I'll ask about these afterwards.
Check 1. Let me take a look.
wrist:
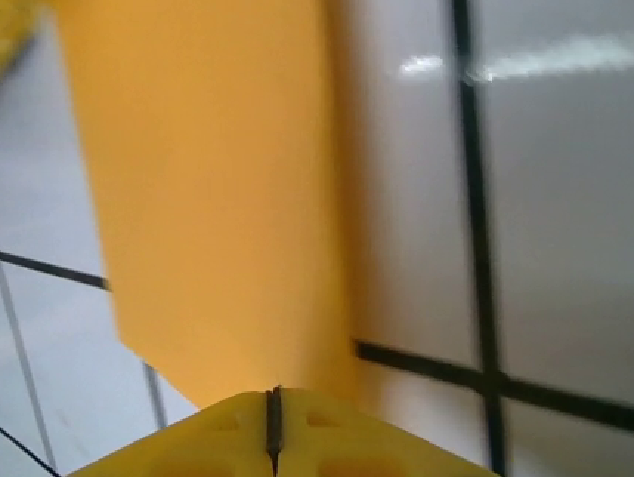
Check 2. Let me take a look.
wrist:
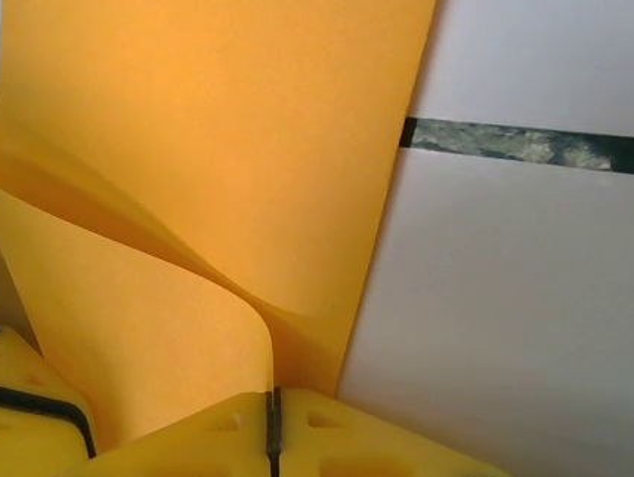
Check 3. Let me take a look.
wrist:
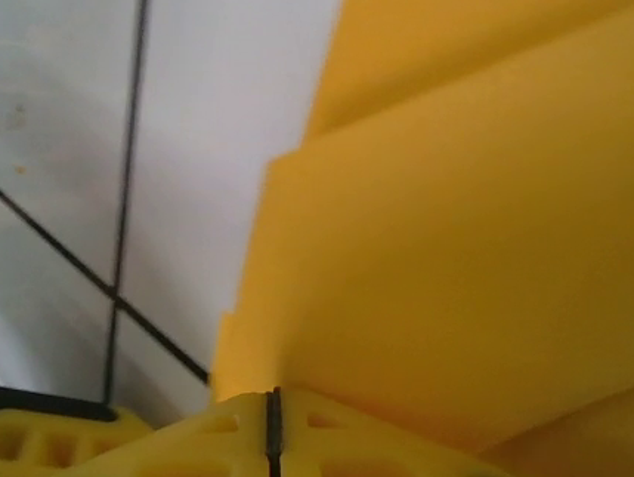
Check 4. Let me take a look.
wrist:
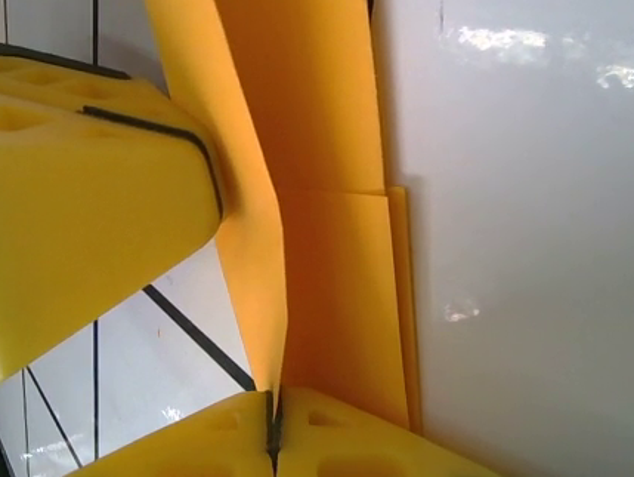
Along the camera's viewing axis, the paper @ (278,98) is 0.086 meters out.
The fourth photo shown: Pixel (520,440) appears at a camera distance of 0.071 meters.
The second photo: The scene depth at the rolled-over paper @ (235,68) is 0.090 meters.
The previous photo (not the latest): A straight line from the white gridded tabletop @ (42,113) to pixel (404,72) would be 0.122 meters long.
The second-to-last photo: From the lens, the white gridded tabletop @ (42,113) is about 0.162 meters away.
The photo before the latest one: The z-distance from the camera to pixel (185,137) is 0.121 meters.
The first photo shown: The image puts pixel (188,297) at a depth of 0.139 meters.
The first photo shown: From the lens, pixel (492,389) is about 0.093 meters away.
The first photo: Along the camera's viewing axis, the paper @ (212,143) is 0.117 meters out.
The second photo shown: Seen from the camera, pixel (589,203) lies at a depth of 0.071 meters.
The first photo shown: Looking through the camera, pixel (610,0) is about 0.067 meters away.
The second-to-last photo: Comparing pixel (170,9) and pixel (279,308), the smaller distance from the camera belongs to pixel (279,308).
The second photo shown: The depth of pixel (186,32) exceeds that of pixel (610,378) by 0.020 meters.
